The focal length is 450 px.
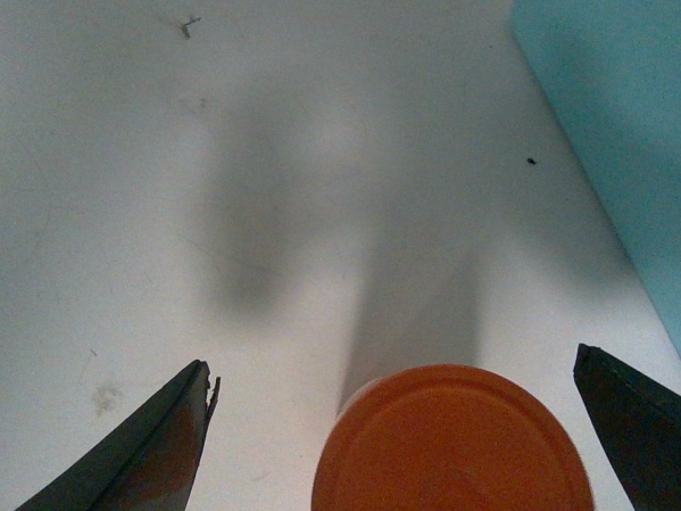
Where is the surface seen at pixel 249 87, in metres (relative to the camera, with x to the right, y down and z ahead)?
(-0.036, -0.067, 0.180)

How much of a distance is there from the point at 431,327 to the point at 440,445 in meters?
0.083

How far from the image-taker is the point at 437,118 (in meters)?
0.177

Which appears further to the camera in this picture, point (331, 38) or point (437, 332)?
point (331, 38)

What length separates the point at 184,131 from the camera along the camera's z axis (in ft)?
0.570

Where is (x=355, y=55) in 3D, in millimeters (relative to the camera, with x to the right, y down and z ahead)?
(6, -81, 185)

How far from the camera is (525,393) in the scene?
76mm

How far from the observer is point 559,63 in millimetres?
158

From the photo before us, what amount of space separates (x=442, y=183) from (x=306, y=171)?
0.051 metres

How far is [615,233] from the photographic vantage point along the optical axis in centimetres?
16.1

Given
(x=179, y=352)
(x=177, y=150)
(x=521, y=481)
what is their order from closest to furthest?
(x=521, y=481) < (x=179, y=352) < (x=177, y=150)

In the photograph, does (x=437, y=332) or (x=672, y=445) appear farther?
(x=437, y=332)

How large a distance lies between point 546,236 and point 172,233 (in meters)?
0.135

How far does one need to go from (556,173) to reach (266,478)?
0.148 metres

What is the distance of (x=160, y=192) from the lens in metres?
0.166

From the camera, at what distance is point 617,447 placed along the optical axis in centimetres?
8.8

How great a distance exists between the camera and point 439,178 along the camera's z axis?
170 mm

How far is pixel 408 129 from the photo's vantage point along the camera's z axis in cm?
17.6

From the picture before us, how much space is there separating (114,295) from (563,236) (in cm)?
16.1

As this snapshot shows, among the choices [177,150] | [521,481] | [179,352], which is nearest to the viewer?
[521,481]

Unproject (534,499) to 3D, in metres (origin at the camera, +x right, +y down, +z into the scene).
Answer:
(0.031, 0.039, 0.071)

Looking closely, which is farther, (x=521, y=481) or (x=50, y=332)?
(x=50, y=332)

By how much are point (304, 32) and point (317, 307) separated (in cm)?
11.5
